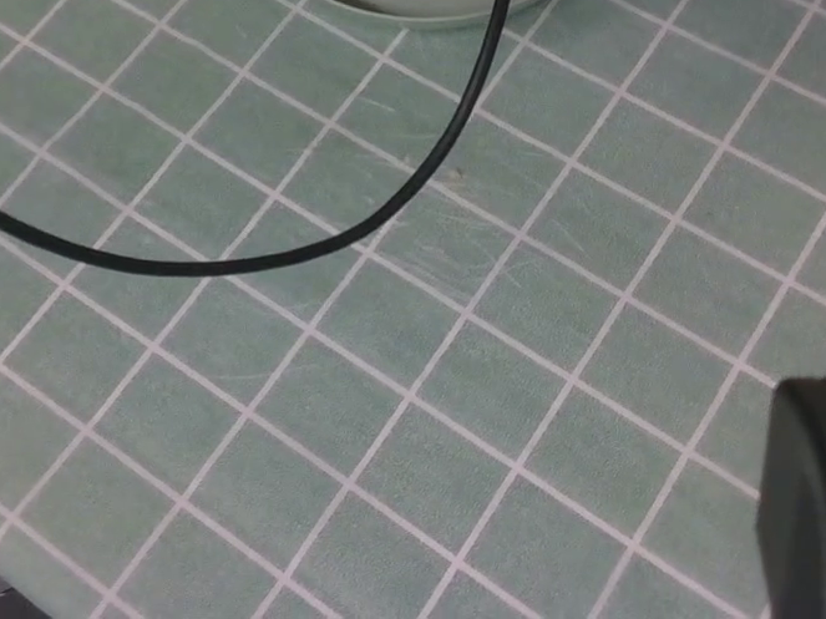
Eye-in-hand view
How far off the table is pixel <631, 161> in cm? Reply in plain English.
Pixel <631, 161> is 0.0 cm above the table.
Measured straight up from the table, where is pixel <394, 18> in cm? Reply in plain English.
Relative to the table, the height of pixel <394, 18> is 1.9 cm.
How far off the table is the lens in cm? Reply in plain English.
The camera is 42.1 cm above the table.
